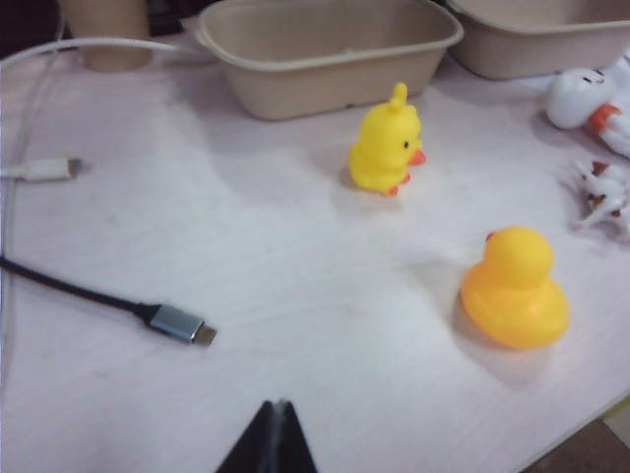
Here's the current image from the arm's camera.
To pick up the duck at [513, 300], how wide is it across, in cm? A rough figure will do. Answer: 4 centimetres.
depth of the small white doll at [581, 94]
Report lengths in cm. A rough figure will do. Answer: 30 centimetres.
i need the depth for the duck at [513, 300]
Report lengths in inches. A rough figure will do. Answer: 8 inches.
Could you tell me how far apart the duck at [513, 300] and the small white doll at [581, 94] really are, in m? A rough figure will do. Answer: 0.19 metres.
